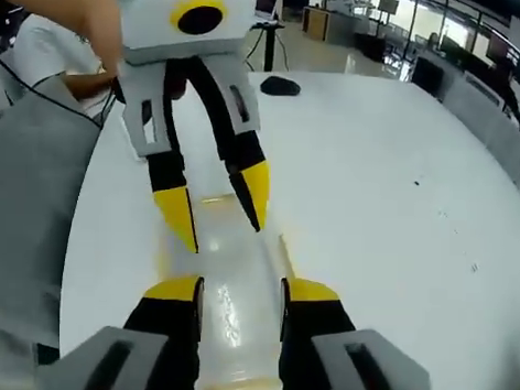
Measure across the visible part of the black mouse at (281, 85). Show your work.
Real span: about 9.8 cm
Opposite edges: (260, 85), (299, 85)
Span in pixels = 299 - 260 = 39 px
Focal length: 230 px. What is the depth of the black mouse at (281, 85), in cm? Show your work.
Distance from the camera = focal length * real span / span in pixels = 230 * 9.8 / 39 = 57.8 cm
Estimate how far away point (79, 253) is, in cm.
23.8
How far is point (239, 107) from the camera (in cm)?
15.8
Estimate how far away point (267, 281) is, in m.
0.233
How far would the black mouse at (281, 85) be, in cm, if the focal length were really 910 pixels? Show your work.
Distance from the camera = focal length * real span / span in pixels = 910 * 9.8 / 39 = 228.7 cm
